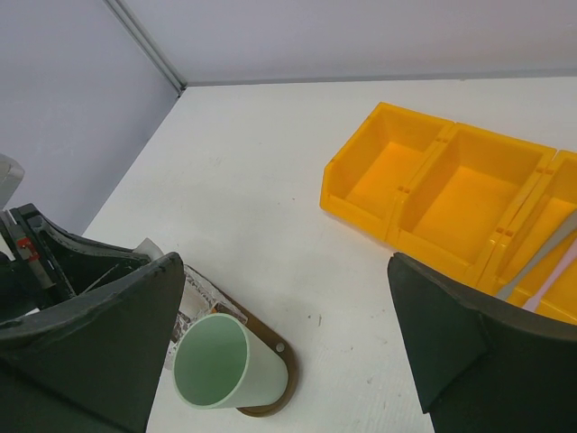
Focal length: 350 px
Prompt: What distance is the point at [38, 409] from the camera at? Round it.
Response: 0.07 metres or so.

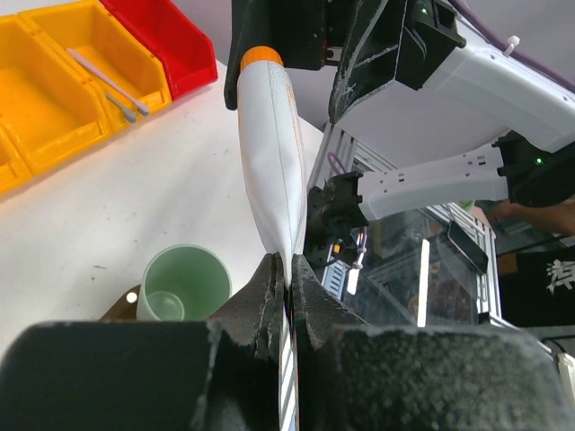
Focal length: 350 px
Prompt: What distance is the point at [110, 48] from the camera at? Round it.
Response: 0.56 metres or so.

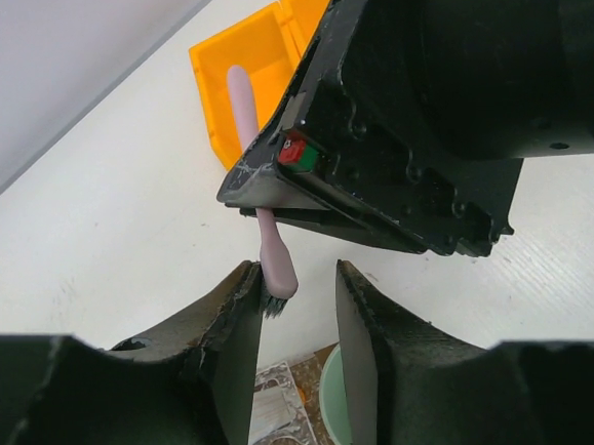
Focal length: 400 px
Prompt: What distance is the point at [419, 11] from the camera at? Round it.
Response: 0.09 metres or so.

